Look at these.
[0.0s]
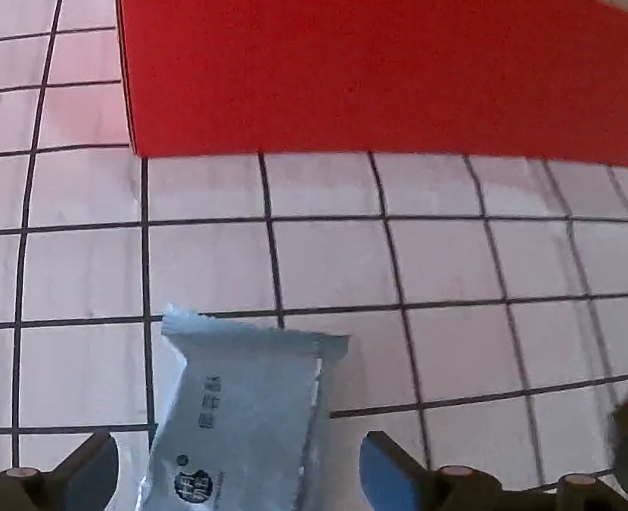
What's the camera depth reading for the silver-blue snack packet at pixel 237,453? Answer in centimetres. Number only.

15.5

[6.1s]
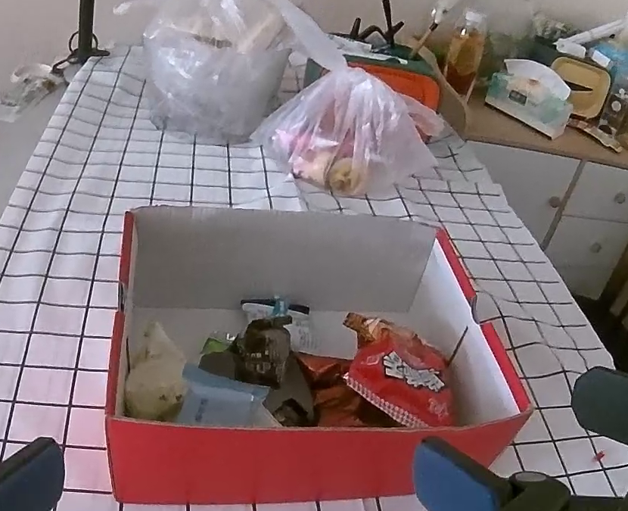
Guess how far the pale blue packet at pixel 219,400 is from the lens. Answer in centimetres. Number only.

36.2

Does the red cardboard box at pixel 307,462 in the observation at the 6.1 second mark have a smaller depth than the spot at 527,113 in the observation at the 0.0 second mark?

No

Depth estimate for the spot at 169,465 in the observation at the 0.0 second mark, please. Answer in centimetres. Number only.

15.2

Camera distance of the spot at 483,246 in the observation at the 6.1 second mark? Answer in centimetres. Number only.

69.9

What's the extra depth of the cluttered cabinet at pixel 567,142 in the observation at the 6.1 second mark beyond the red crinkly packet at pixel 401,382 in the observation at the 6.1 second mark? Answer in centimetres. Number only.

64.7

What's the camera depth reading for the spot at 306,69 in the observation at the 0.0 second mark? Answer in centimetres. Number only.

18.2

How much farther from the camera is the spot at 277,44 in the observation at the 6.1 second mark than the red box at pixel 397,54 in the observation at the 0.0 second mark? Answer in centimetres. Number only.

56.0

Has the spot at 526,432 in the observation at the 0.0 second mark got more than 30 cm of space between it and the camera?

No

